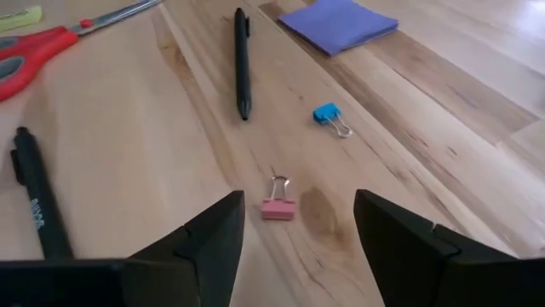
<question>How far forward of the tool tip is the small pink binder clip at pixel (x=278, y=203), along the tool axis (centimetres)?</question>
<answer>2.1</answer>
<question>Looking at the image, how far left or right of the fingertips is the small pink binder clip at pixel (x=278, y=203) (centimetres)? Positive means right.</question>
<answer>-1.0</answer>
